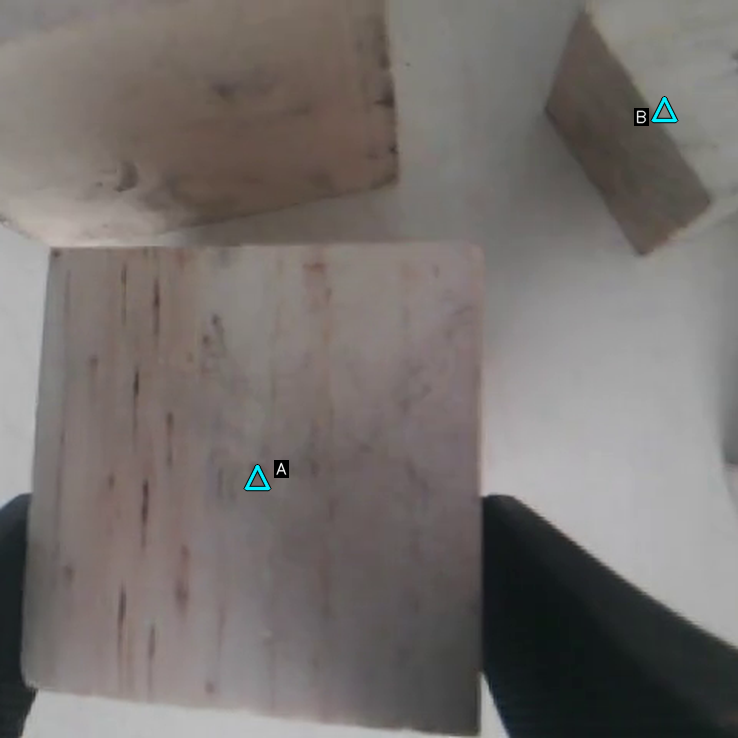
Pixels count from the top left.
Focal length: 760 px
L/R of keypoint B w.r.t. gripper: Right.
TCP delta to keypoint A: Left: 2 mm / up: 24 mm / back: 19 mm.
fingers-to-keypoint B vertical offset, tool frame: Up: 66 mm.
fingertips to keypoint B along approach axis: 14 mm.
